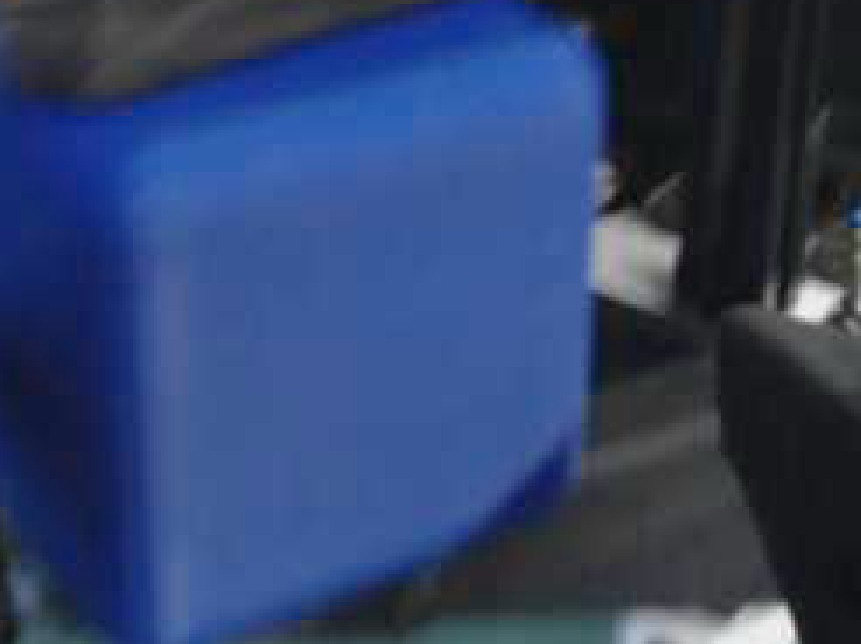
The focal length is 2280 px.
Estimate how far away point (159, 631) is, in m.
0.160
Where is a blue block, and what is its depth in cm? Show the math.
Location: (278, 295)
Endpoints: (243, 631), (262, 65)
Span in pixels = √((262 − 243)² + (631 − 65)²) = 566 px
True span ≈ 4.1 cm
Depth = focal length × true span / span in pixels = 2280 × 4.1 / 566 = 16.5 cm
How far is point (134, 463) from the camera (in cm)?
15.5
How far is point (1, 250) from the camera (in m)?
0.162
